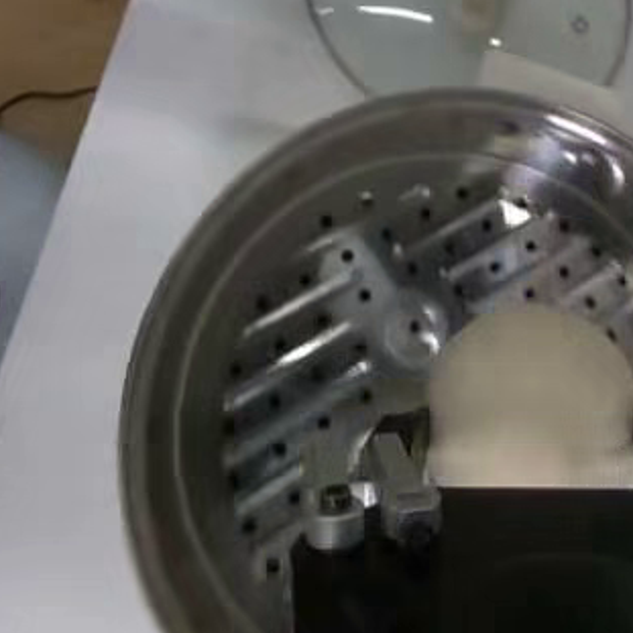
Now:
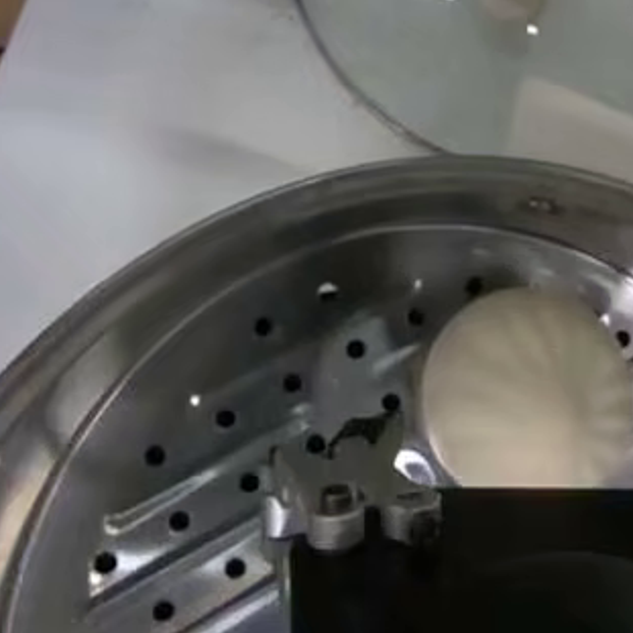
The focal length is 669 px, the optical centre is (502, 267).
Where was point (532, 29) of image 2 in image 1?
[495, 41]
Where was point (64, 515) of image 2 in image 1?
[223, 324]
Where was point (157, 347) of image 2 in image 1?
[274, 220]
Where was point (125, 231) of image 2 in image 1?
[200, 198]
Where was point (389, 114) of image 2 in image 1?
hidden
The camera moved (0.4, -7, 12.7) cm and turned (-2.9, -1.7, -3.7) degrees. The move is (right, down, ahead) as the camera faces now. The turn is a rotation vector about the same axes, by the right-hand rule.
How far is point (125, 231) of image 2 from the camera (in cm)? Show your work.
Same point in image 1: (200, 198)
Lens distortion: small
Corrected for the turn = (200, 198) rotated by (2.9, 1.7, 3.7) degrees = (228, 146)
Shift in x = 228 - 125 = 103 px
Pixels from centre = 228 - 502 = -274 px
Depth = (focal length × move right - pixels from centre × move ahead) / shift = (669 × 0.4 - (-274) × 12.7) / 103 = (267.6 - (-3479.8)) / 103 = 3747.4 / 103 = 36.4 cm
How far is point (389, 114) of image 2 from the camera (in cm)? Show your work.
Same point in image 1: hidden, so can't triangulate
Depth ≈ 40.1 cm
